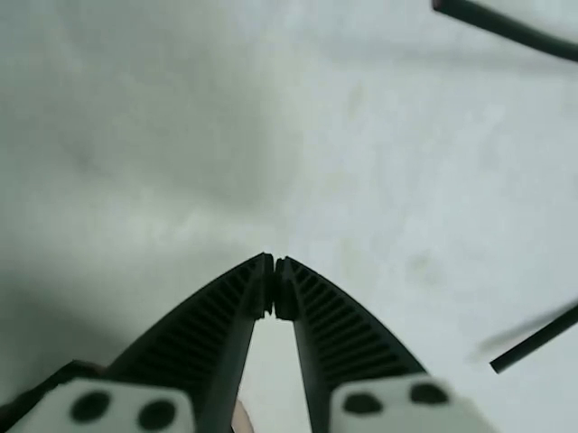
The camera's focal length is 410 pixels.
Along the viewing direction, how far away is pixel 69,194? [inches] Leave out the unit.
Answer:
5.5
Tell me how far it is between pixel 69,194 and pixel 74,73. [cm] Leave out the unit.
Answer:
4.1
